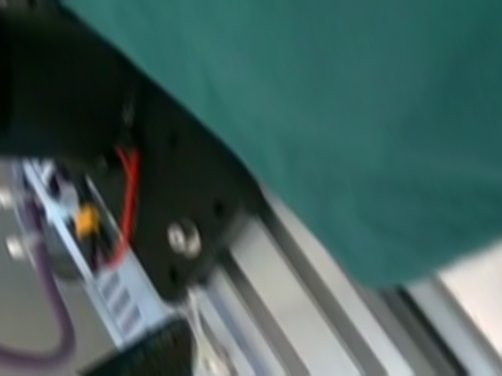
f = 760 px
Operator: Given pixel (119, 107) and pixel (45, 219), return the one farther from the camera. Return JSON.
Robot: {"answer": "pixel (45, 219)"}
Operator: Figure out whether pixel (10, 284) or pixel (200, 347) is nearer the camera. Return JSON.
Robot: {"answer": "pixel (200, 347)"}
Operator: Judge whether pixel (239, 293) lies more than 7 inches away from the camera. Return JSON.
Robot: {"answer": true}
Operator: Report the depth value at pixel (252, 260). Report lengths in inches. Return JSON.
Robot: {"answer_in": 12.8}
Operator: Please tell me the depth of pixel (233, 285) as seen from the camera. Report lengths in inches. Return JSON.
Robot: {"answer_in": 13.1}
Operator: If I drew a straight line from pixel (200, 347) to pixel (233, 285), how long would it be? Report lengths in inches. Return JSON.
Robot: {"answer_in": 1.3}
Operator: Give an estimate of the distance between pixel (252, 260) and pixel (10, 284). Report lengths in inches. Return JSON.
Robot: {"answer_in": 7.9}
